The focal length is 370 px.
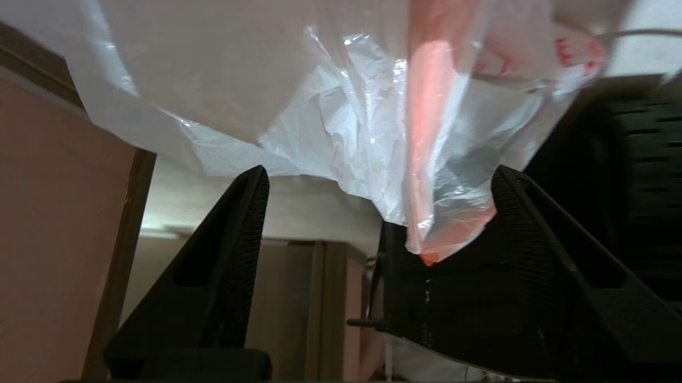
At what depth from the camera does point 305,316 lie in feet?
3.40

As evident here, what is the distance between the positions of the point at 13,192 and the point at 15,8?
14.2cm

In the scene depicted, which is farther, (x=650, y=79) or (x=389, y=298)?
(x=389, y=298)

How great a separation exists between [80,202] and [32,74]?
118 mm

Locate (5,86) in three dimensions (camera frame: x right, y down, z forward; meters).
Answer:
(-0.272, -0.085, 0.302)

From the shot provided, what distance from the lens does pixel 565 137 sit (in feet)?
1.14

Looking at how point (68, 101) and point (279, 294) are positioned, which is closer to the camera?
point (68, 101)

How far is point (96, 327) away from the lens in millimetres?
366

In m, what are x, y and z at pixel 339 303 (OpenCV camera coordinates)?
(-0.005, 0.310, 1.017)

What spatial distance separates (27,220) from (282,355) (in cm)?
81.5

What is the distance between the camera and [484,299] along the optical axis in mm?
316

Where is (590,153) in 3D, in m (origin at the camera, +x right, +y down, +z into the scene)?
(0.217, -0.033, 0.315)

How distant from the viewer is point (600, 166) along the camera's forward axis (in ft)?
1.00

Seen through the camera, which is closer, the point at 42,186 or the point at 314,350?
the point at 42,186

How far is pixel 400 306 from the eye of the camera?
375 millimetres

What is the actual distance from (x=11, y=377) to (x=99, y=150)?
21.0 centimetres

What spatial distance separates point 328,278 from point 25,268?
2.514 feet

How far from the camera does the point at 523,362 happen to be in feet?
0.97

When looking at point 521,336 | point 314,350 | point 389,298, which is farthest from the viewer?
point 314,350

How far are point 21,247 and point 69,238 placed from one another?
41 mm

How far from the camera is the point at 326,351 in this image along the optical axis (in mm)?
1004

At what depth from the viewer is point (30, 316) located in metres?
0.31

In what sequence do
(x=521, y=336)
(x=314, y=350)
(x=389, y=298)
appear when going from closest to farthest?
(x=521, y=336), (x=389, y=298), (x=314, y=350)
